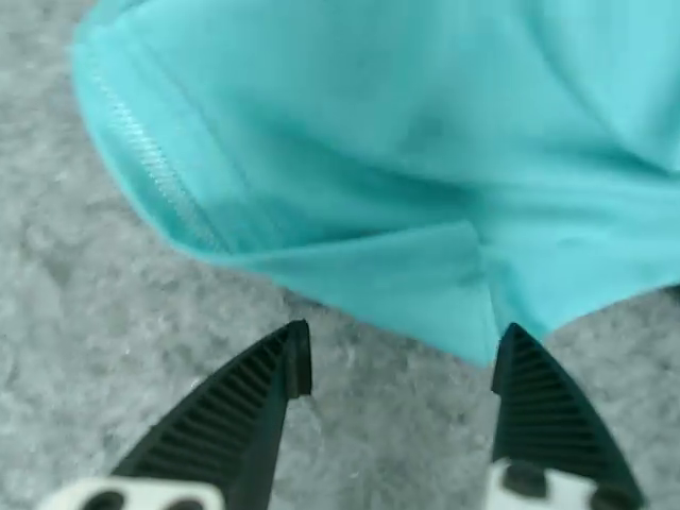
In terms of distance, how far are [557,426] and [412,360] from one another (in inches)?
3.51

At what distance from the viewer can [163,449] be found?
84 mm

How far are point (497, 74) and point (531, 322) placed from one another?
0.081 m

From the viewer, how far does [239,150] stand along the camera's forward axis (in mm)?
163

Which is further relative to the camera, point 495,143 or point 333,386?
point 333,386

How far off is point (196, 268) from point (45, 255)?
5.3 cm

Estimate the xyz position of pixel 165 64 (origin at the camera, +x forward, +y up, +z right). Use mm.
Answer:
(160, 64, -57)

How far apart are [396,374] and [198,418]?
0.323 feet

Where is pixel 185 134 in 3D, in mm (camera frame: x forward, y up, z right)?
(163, 41, -52)

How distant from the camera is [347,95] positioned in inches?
6.24

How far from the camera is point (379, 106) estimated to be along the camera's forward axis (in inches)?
6.23

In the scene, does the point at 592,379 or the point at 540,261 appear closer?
the point at 540,261

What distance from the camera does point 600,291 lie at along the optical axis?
16.4 centimetres

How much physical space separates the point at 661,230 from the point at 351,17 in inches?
4.80

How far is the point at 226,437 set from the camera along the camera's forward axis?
3.52 inches

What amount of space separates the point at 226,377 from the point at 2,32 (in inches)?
5.75

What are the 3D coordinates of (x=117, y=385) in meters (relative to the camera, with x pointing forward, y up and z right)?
(0.178, -0.047, -0.082)

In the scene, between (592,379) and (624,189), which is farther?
(592,379)

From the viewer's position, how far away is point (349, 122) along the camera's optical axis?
0.159m

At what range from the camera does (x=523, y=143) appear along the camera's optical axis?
0.152 metres

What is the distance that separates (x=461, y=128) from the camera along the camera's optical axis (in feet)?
0.515
